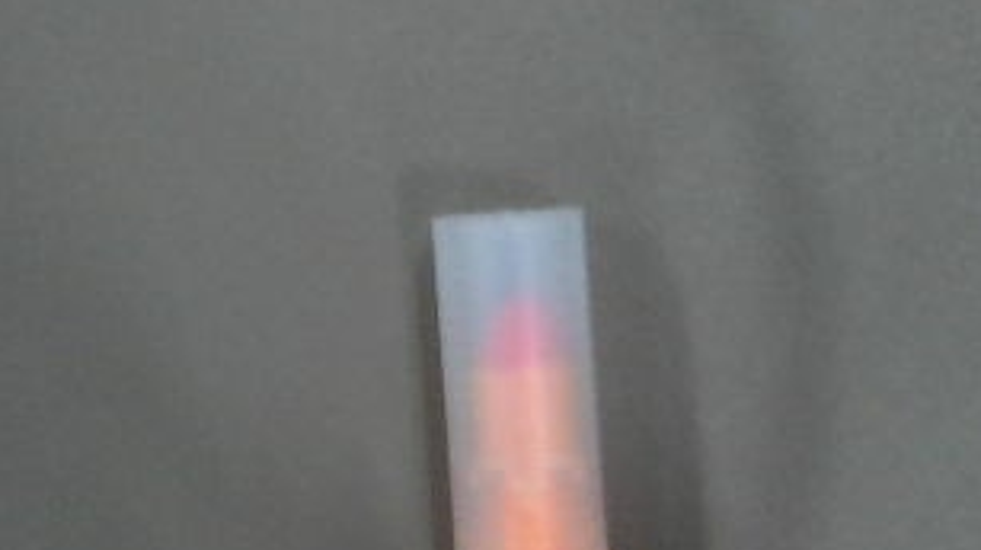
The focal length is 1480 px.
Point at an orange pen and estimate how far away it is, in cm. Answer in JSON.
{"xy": [512, 267], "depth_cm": 15.0}
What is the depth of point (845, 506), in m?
0.156
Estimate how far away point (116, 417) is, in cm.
16.0
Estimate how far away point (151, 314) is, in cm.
16.1
